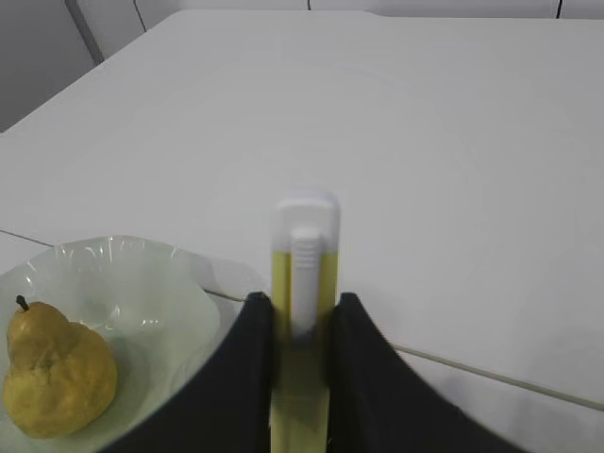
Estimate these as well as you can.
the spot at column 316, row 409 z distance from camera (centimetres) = 11.3
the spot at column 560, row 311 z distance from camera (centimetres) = 33.2
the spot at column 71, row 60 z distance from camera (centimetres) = 113.4
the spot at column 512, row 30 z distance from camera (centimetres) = 65.7
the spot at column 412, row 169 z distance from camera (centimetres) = 47.5
